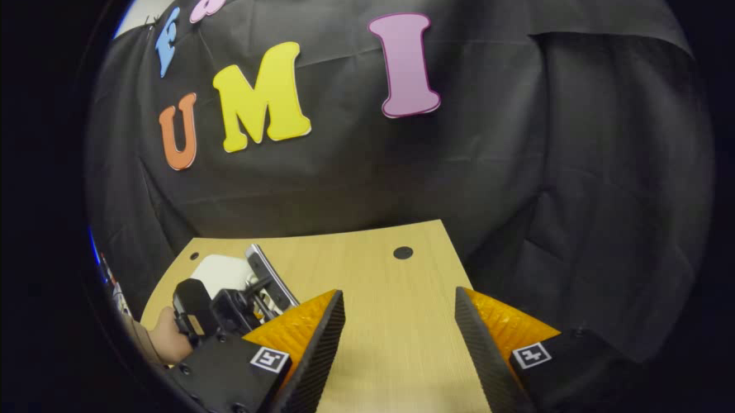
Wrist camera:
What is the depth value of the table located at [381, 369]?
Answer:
about 0.397 m
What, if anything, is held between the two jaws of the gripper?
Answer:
Nothing
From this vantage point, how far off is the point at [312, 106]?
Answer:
about 0.665 m
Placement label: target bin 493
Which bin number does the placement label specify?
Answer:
Bin 493
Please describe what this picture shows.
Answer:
The picture shows a gripper with black and orange fingers in front of a light wooden table, with a hand and a dark device at the left and colourful letters on a black cloth backdrop.
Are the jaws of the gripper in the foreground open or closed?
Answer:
The jaws of the gripper are open.
